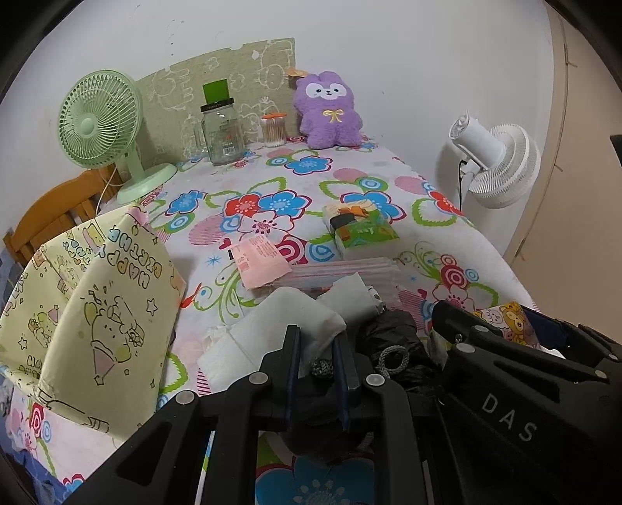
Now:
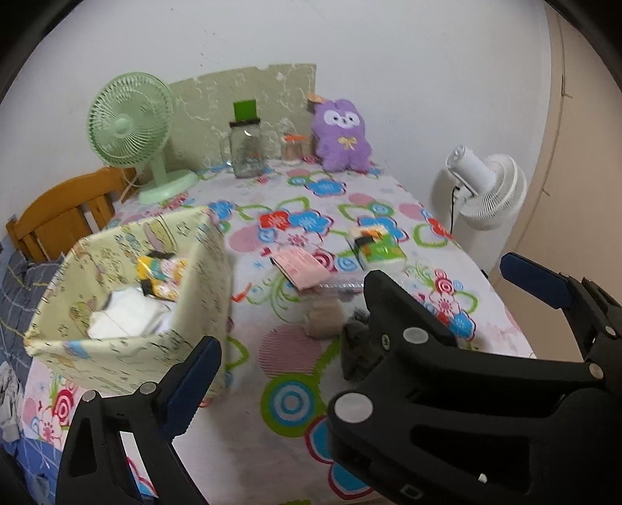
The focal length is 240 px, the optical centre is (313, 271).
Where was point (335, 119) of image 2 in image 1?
[318, 91]
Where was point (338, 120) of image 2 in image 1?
[322, 92]
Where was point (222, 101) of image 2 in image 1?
[196, 88]
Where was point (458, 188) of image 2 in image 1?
[464, 163]
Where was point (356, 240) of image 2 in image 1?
[331, 220]
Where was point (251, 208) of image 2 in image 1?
[220, 195]
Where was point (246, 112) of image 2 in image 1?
[216, 94]
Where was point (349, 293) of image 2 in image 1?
[315, 292]
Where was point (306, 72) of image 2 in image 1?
[284, 46]
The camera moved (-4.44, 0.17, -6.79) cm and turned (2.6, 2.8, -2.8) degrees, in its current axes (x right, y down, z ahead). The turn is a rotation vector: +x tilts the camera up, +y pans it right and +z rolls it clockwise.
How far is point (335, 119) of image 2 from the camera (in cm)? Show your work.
In image 1: (318, 91)
Lens distortion: too large to triangulate
Estimated depth ≈ 49.3 cm
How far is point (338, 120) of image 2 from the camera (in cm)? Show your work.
In image 1: (322, 92)
Lens distortion: too large to triangulate
Estimated depth ≈ 49.2 cm
